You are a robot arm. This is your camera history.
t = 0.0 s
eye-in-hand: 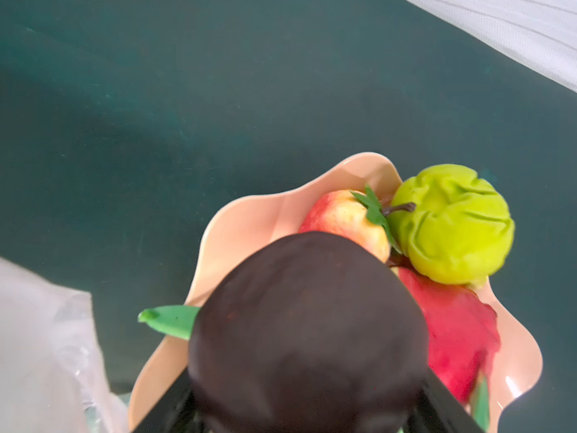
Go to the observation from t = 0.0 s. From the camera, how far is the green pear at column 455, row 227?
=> 141 mm
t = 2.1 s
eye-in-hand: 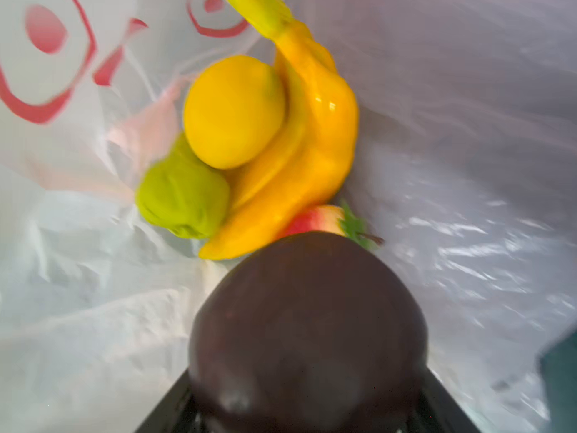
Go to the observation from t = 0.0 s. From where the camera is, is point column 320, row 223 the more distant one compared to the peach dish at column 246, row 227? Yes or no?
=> No
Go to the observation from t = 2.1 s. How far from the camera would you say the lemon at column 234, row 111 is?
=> 183 mm
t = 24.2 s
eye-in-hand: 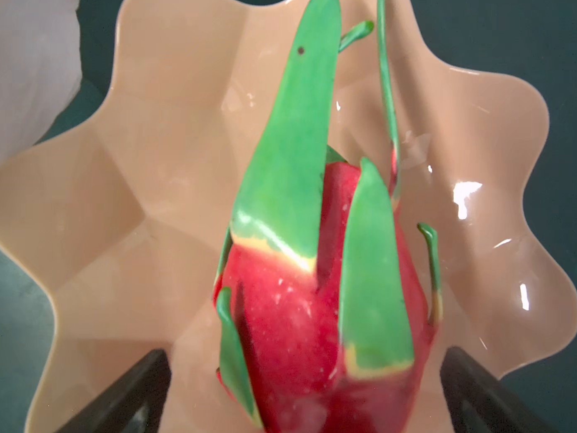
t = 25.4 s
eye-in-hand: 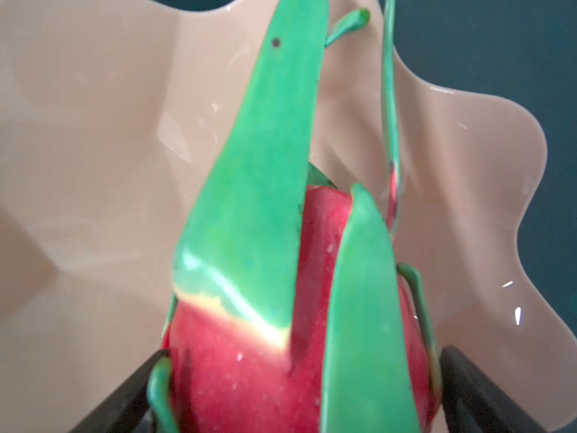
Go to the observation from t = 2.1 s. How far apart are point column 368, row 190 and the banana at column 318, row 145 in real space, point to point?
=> 57 mm
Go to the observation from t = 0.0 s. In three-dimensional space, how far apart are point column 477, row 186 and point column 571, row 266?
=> 263 mm
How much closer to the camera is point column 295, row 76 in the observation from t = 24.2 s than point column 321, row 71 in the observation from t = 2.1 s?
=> 65 mm
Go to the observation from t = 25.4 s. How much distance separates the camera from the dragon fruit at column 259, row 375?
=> 68 mm
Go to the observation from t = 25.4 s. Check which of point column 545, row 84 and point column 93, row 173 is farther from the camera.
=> Point column 545, row 84
